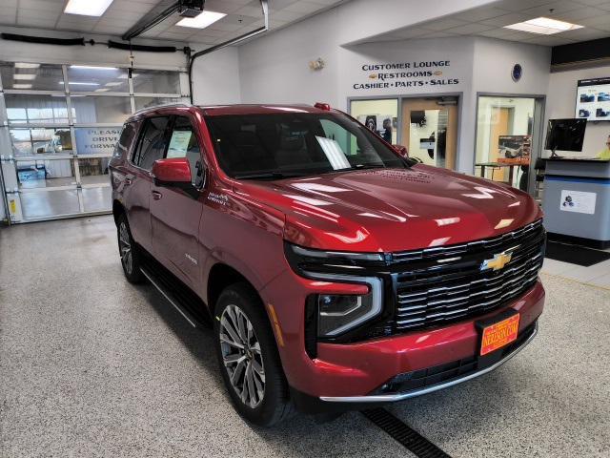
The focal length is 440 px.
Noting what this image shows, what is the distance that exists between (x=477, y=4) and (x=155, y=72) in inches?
276

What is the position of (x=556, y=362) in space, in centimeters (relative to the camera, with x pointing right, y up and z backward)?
(162, -86, -285)

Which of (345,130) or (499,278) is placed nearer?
(499,278)

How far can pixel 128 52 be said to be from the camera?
31.0 feet

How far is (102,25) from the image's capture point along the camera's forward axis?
27.4 feet

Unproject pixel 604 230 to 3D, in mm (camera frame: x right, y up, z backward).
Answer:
(3813, -18, -5625)

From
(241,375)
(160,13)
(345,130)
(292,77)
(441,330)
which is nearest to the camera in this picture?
(441,330)

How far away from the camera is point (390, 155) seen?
307 centimetres

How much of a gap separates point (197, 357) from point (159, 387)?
389 mm

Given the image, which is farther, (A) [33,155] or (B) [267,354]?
(A) [33,155]

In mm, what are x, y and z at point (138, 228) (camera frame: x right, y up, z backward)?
(-1416, 4, -3764)

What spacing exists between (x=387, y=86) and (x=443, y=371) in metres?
7.36

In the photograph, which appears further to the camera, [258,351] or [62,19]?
[62,19]

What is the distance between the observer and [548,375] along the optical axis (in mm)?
2689

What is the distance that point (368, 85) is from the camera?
831 centimetres

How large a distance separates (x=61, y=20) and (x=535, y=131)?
31.8 ft

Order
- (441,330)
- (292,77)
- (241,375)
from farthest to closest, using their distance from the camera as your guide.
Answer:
(292,77), (241,375), (441,330)

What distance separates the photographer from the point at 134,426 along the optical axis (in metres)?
2.29

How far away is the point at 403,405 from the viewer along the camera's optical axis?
95.0 inches

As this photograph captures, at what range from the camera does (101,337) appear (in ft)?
11.1

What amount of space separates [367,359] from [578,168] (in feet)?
18.0

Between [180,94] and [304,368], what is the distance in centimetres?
956

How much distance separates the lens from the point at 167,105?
3414 millimetres
